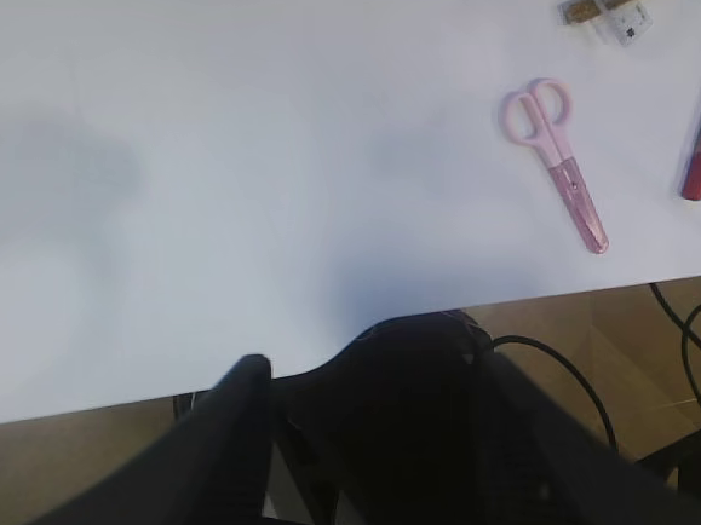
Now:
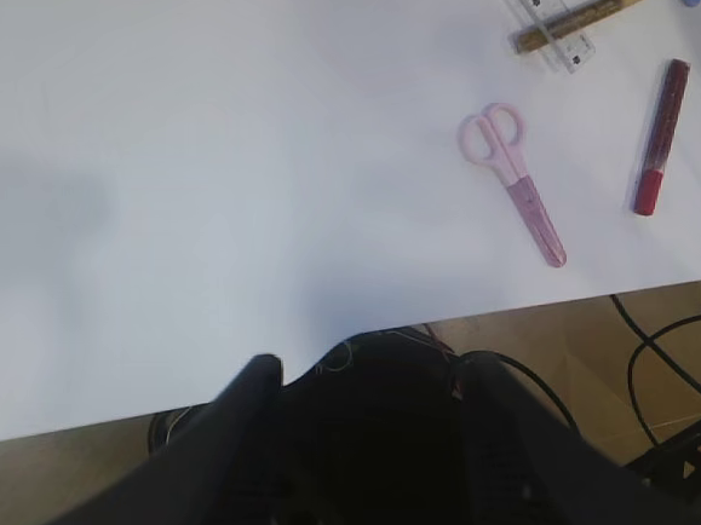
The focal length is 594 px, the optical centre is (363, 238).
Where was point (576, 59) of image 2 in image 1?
[630, 32]
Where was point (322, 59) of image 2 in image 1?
[359, 29]
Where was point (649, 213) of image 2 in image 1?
[698, 198]
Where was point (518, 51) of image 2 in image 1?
[568, 22]
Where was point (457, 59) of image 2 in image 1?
[501, 30]
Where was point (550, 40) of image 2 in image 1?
[603, 10]
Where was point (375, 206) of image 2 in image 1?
[410, 187]
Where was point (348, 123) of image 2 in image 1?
[384, 99]
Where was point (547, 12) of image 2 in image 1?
out of view
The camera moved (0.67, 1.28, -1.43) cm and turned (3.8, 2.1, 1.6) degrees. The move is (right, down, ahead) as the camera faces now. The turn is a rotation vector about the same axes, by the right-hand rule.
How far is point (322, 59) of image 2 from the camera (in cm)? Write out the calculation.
Same point in image 1: (359, 29)
Lens distortion: small
With the camera's turn undone = (359, 29) rotated by (-3.8, -2.1, -1.6) degrees = (332, 73)
Parallax in y = 73 − 59 = 14 px
Pixels from centre = 73 − 238 = -165 px
Depth = (focal length × move down − pixels from centre × move ahead) / parallax = (594 × 1.28 − (-165) × (-1.43)) / 14 = (760.32 − 235.95) / 14 = 524.37 / 14 = 37.5 cm
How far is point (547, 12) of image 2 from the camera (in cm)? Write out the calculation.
Same point in image 1: out of view, so can't triangulate
Depth by eye ≈ 43.3 cm
